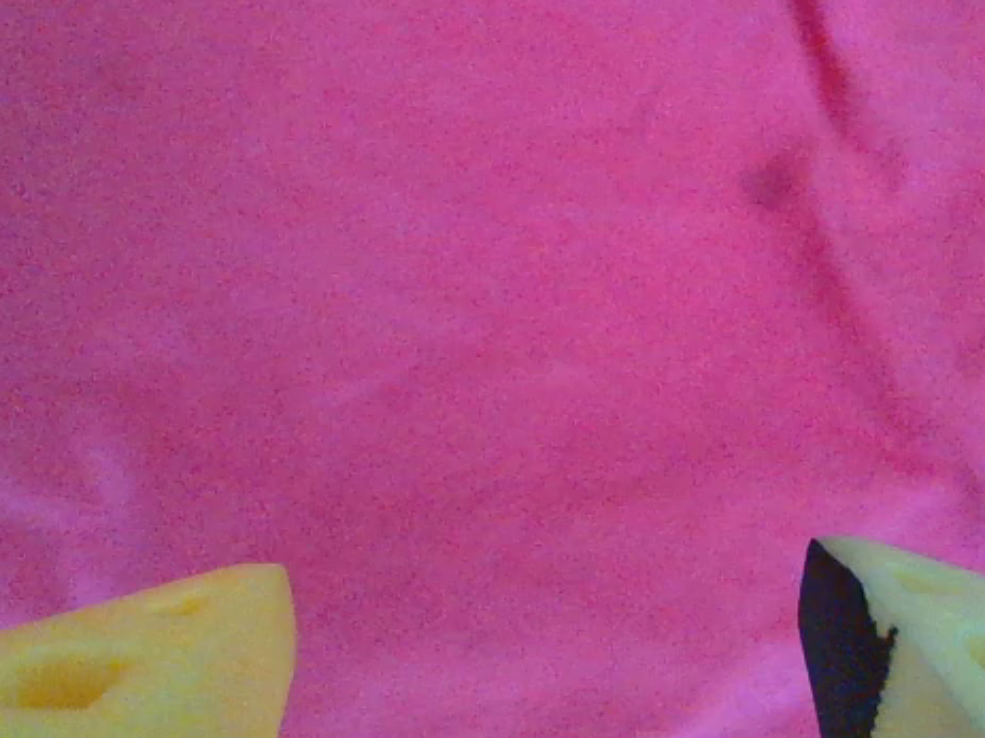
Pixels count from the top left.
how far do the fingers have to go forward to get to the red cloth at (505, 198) 0.117 metres or so.
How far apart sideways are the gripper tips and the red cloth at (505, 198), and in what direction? From here, 0.010 metres to the left.
